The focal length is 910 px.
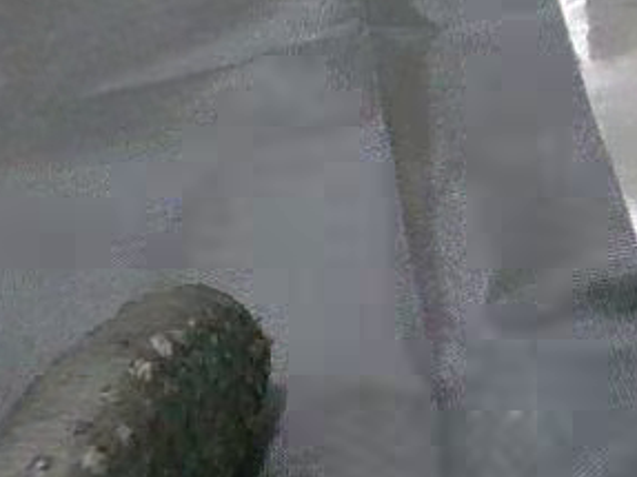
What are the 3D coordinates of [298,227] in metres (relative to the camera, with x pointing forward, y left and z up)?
(0.125, 0.002, 0.002)

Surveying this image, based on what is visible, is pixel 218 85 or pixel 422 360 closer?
pixel 422 360

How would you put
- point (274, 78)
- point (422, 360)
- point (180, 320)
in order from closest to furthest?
point (180, 320) < point (422, 360) < point (274, 78)

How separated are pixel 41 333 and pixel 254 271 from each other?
0.03 meters

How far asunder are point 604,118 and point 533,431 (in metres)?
0.05

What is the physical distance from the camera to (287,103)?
0.14m

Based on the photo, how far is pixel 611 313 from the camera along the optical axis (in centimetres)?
11.2

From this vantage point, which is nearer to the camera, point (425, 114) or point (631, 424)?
point (631, 424)

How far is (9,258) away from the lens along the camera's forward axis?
0.13m

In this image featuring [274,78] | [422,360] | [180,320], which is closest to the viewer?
[180,320]

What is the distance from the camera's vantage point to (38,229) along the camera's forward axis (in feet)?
0.43

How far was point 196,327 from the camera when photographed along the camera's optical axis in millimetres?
85

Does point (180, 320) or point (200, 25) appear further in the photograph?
point (200, 25)

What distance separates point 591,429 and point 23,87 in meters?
0.10

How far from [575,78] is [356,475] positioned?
72mm

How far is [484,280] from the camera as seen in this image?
0.382 ft

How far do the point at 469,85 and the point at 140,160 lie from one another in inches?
1.97

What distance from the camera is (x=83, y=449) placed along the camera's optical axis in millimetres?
68

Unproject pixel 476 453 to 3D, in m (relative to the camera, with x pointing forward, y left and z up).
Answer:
(0.104, -0.018, -0.025)

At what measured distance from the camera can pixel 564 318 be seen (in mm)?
112

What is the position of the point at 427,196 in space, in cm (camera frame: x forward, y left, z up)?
(12.6, -1.5, 0.6)

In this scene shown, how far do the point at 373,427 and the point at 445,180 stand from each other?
0.04m

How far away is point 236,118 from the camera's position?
139 mm
